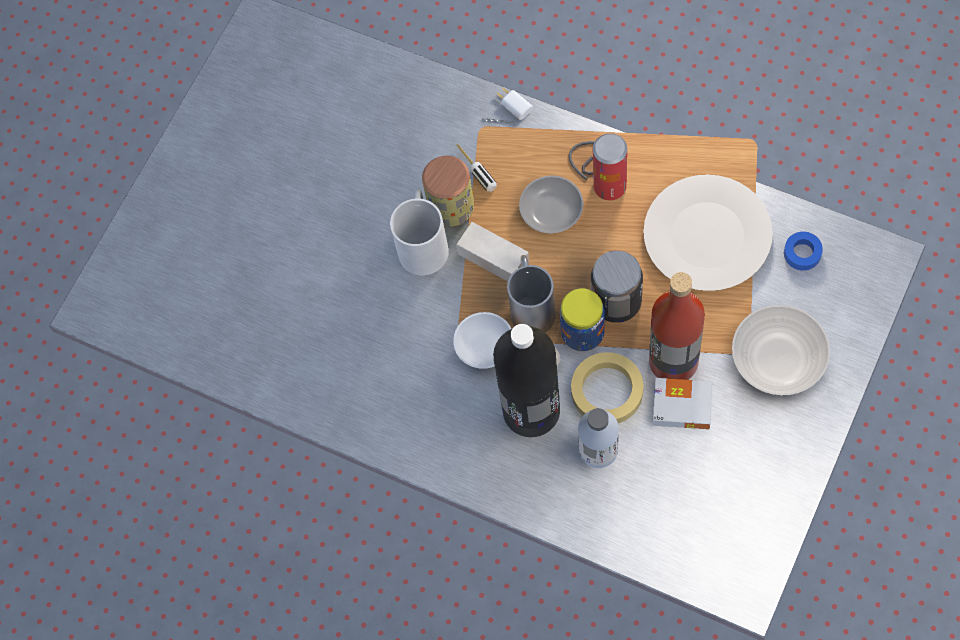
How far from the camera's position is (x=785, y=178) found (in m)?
3.73

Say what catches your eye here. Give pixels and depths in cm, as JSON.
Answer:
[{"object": "jar", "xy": [582, 320], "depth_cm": 259.4}]

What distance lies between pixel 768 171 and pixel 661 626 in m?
1.01

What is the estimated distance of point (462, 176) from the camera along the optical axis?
8.823 feet

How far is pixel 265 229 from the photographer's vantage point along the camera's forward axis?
2802 millimetres

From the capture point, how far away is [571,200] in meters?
2.77

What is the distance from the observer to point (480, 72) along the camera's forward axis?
387.5cm

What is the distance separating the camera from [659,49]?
386.6 cm

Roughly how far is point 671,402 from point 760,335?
180mm

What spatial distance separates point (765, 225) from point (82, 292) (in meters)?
1.09

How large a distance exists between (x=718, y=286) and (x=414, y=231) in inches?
19.24

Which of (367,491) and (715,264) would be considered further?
(367,491)

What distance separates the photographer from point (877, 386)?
11.594 ft

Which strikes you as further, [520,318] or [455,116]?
[455,116]

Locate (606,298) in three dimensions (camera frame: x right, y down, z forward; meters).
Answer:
(0.190, -0.032, 2.614)

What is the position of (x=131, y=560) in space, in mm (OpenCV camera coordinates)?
(-701, 484, 3503)

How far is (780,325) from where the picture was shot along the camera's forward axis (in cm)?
266.4
